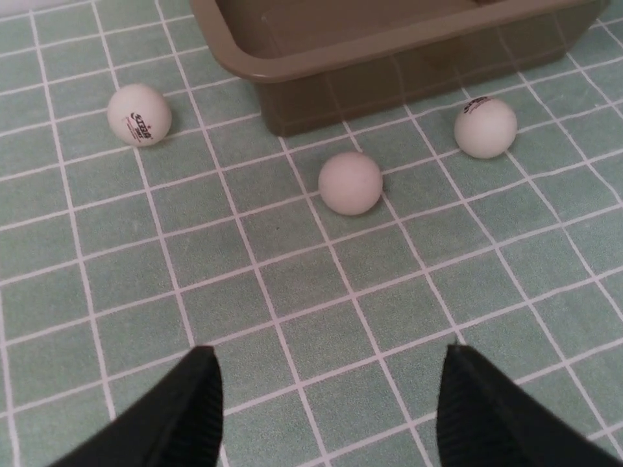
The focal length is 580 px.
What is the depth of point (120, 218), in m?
0.37
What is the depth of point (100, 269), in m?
0.35
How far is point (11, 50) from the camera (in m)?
0.44
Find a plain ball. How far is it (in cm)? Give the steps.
Position in the image: (349, 176)
Endpoints: (318, 183), (382, 183)
Size in pixels = 382 - 318 = 64 px
Real size ≈ 3.9 cm
Depth = focal length · real size / size in pixels = 580 · 3.9 / 64 = 35.3 cm
